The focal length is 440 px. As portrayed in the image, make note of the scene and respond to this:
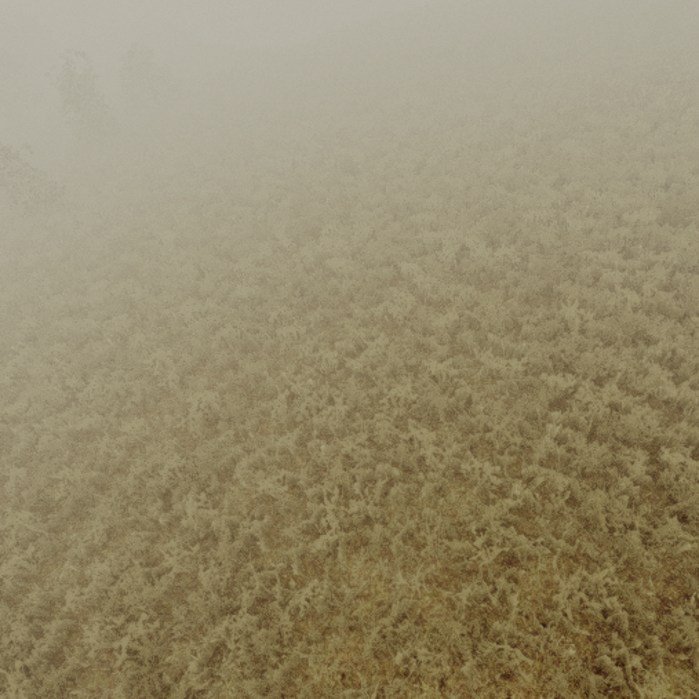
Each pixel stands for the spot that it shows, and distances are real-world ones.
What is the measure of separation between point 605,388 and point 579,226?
4642 mm

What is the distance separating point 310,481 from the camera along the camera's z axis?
7.32 metres

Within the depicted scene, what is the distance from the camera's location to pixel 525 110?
14.8 metres

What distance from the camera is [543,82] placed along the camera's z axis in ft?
56.7

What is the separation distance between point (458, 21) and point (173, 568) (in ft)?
110

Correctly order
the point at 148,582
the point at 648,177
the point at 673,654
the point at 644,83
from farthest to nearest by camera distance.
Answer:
1. the point at 644,83
2. the point at 648,177
3. the point at 148,582
4. the point at 673,654

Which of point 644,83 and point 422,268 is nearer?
point 422,268

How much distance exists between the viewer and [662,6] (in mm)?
21217

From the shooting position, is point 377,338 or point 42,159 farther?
point 42,159

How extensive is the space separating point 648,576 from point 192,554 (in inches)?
240

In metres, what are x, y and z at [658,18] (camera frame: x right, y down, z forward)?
(14.98, -16.07, 19.94)

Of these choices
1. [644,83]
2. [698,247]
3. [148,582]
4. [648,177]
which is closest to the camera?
[148,582]

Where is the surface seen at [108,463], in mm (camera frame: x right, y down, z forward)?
(-4452, 2074, 8423)

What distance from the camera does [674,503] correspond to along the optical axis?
6.19 m

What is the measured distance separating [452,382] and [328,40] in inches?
1172

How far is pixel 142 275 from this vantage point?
40.1 feet

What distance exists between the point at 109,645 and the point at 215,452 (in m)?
2.74

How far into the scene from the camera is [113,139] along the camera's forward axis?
70.5ft

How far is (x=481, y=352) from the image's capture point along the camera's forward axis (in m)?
8.12

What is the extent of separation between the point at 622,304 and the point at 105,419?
1030 centimetres

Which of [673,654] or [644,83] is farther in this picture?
[644,83]

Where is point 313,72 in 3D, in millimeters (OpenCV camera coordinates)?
(-2060, -16052, 24343)

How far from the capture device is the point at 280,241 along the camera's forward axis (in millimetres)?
12189
